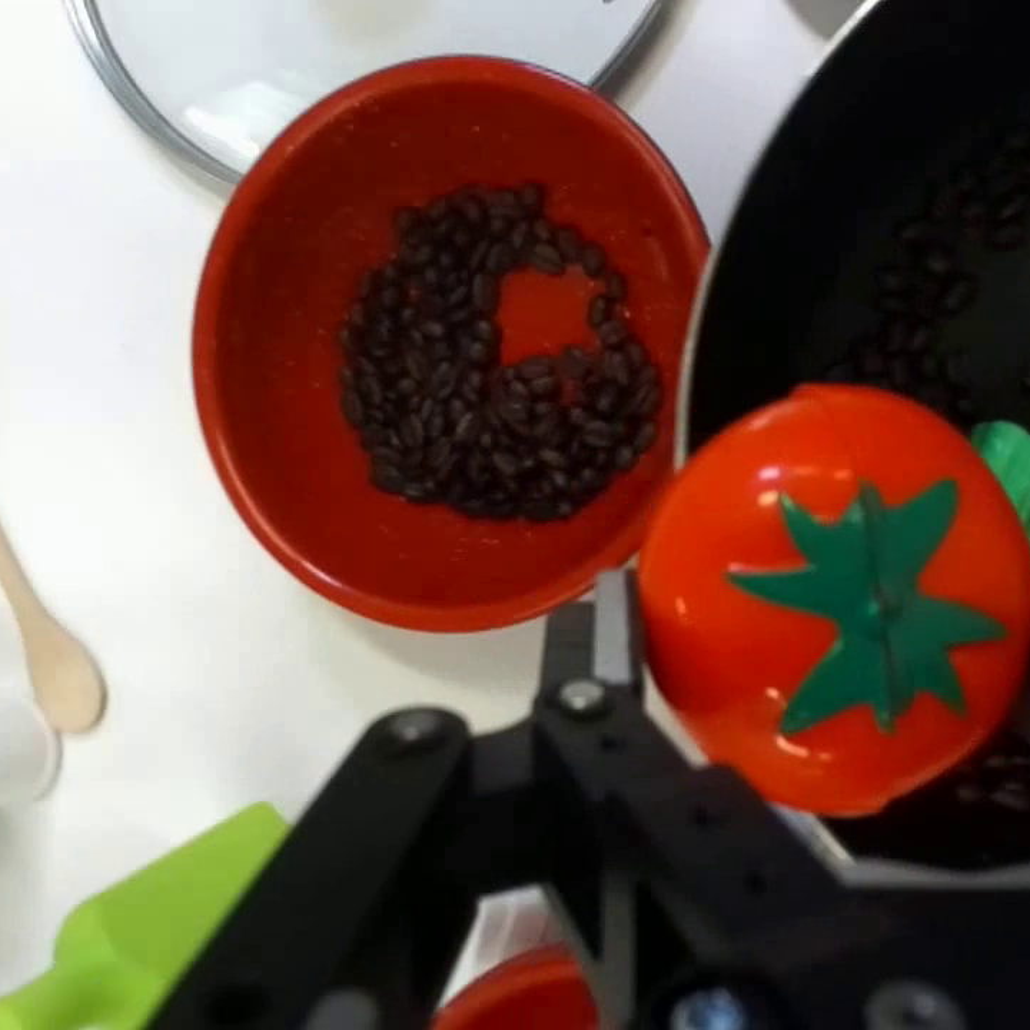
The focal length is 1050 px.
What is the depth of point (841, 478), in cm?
14.2
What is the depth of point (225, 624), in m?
0.392
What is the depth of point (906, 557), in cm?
14.1
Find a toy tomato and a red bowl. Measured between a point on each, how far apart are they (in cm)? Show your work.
Toy tomato: at (834, 552), depth ≈ 14.0 cm
Red bowl: at (447, 123), depth ≈ 31.3 cm
Gap across the image ≈ 14.7 cm
Depth gap = 31.3 − 14.0 = 17.3 cm
Distance = √(gap across the image² + depth gap²) = √(14.7² + 17.3²) = 22.7 cm
